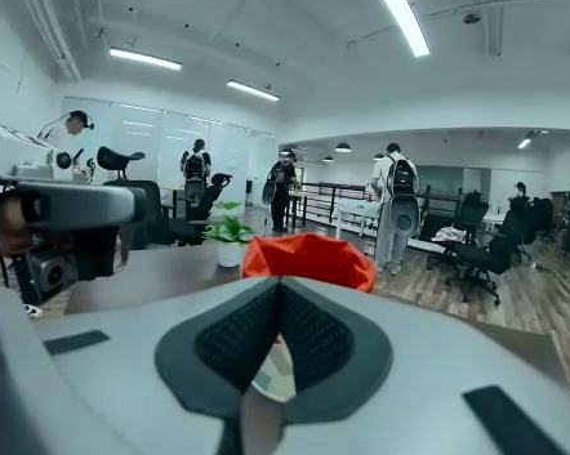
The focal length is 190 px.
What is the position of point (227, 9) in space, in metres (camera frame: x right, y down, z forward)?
(-0.930, -3.296, 1.746)

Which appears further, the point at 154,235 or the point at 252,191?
the point at 252,191

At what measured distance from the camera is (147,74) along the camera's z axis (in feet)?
9.032

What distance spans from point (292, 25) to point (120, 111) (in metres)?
3.734

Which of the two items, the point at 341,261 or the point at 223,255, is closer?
the point at 341,261

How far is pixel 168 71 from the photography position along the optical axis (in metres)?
2.985

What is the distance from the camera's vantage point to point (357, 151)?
4.834m

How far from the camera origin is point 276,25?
2108 millimetres

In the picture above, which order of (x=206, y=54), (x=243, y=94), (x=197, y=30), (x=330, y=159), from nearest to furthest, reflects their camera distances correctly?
(x=197, y=30), (x=206, y=54), (x=243, y=94), (x=330, y=159)

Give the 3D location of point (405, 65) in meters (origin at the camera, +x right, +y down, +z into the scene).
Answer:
(2.301, -2.878, 2.422)

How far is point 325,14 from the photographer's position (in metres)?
1.777

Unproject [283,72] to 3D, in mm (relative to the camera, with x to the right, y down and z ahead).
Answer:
(-46, -3529, 3549)

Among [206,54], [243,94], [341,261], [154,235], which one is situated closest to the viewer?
[341,261]

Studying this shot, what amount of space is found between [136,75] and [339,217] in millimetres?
4954

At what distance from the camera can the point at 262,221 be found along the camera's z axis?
4.590 meters

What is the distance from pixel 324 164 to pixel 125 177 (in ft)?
17.208

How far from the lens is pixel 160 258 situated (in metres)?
0.669

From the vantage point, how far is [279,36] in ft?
7.896

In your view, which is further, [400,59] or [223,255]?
[400,59]

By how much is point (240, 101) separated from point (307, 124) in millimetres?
1911

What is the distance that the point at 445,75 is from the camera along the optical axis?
2.020 m

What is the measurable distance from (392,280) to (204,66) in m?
5.317

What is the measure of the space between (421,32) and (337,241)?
252.3cm
